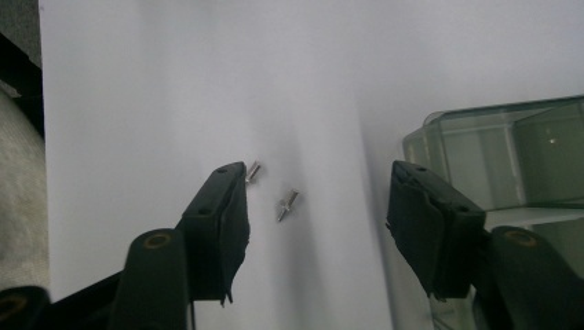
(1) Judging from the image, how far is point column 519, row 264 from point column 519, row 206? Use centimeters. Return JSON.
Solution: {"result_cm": 13.3}
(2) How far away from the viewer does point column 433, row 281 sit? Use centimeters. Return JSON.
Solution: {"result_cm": 7.5}
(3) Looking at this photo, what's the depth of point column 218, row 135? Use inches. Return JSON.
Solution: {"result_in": 6.4}
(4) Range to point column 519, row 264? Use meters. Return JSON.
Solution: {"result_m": 0.058}
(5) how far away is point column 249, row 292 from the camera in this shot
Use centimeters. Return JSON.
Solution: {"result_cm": 15.3}
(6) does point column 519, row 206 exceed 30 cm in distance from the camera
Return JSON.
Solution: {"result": false}
